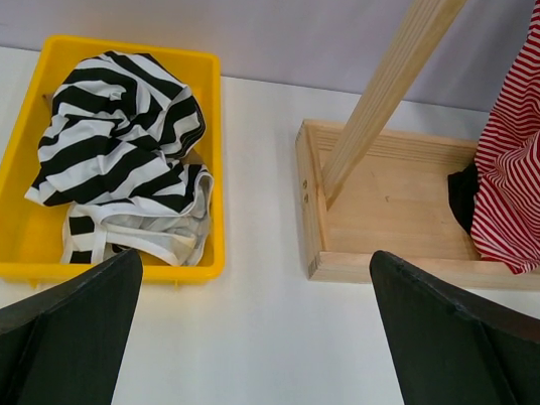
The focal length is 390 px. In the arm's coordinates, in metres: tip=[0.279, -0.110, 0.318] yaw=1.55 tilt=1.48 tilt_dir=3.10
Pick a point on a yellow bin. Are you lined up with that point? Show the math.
Yellow bin: pixel (15, 246)
Spot straight below the gripper: (200, 400)
Error right in the picture ≈ -0.220 m
Error up in the picture ≈ 0.145 m
Picture right, in the arm's axes = (cos(yaw), sin(yaw)) = (cos(1.55), sin(1.55)) = (0.021, 1.000)
Picture up, in the arm's axes = (-sin(yaw), cos(yaw)) = (-1.000, 0.021)
Move = error right × picture right + error up × picture up = -0.220 × (0.021, 1.000) + 0.145 × (-1.000, 0.021) = (-0.150, -0.217) m
New position = tip + move = (0.279, -0.110) + (-0.150, -0.217) = (0.129, -0.327) m
Distance to move = √((-0.150)² + (-0.217)²) = 0.264 m
Lined up (within 0.02 m)? 0.264 ≥ 0.02, so no
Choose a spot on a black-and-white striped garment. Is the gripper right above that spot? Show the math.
Black-and-white striped garment: pixel (125, 127)
Spot straight below the gripper: (200, 400)
Error right in the picture ≈ -0.114 m
Error up in the picture ≈ 0.251 m
Picture right, in the arm's axes = (cos(yaw), sin(yaw)) = (cos(1.55), sin(1.55)) = (0.021, 1.000)
Picture up, in the arm's axes = (-sin(yaw), cos(yaw)) = (-1.000, 0.021)
Move = error right × picture right + error up × picture up = -0.114 × (0.021, 1.000) + 0.251 × (-1.000, 0.021) = (-0.253, -0.109) m
New position = tip + move = (0.279, -0.110) + (-0.253, -0.109) = (0.026, -0.219) m
Distance to move = √((-0.253)² + (-0.109)²) = 0.275 m
Lined up (within 0.02 m)? 0.275 ≥ 0.02, so no
